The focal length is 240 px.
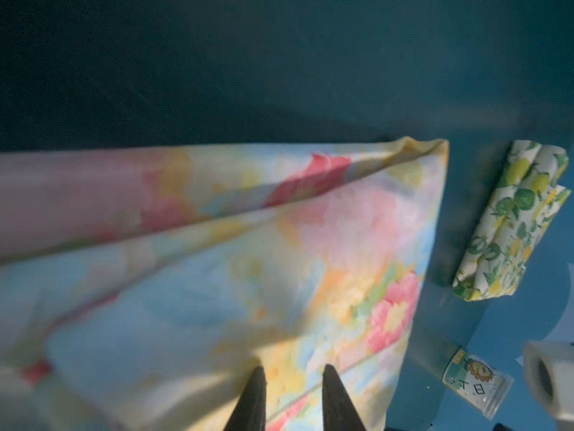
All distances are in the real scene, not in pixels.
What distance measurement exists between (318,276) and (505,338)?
66.2 centimetres

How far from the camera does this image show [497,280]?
27.5 centimetres

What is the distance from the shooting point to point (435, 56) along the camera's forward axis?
0.137 meters

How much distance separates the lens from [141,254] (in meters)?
0.063

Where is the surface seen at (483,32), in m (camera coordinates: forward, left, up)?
(0.157, -0.126, 0.109)

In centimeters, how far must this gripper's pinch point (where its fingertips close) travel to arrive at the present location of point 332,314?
2.7

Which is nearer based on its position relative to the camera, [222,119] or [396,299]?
[222,119]

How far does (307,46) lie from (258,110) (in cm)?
3.0

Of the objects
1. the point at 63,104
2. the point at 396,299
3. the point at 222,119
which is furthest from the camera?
the point at 396,299

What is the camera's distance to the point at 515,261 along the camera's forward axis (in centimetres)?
29.6

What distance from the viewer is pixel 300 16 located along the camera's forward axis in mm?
89

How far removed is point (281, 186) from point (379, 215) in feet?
0.151

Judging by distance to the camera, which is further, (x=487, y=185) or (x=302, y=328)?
(x=487, y=185)

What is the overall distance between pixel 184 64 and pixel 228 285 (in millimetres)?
63

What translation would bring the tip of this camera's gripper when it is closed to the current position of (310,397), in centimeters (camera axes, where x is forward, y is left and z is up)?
(3.2, -1.0, -3.4)

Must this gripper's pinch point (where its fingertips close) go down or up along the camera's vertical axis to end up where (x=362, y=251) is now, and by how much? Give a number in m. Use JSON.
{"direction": "up", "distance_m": 0.042}

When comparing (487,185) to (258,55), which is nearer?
(258,55)

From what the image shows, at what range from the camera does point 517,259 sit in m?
0.298

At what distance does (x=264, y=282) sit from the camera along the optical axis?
0.080m

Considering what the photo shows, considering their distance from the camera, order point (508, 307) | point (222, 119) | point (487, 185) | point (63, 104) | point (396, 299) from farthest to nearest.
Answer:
point (508, 307) > point (487, 185) > point (396, 299) > point (222, 119) > point (63, 104)

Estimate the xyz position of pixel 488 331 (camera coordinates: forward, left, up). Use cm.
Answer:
(51.1, -45.7, -24.6)

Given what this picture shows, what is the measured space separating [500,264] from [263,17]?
0.328 m

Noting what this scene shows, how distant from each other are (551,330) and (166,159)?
0.732 m

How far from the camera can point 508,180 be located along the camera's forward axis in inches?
9.79

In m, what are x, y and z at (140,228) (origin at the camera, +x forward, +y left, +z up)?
(0.066, 0.039, -0.004)

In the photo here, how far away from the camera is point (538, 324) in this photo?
1.535 feet

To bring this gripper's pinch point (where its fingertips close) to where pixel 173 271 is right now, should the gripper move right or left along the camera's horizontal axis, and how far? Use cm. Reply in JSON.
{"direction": "left", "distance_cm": 3.3}
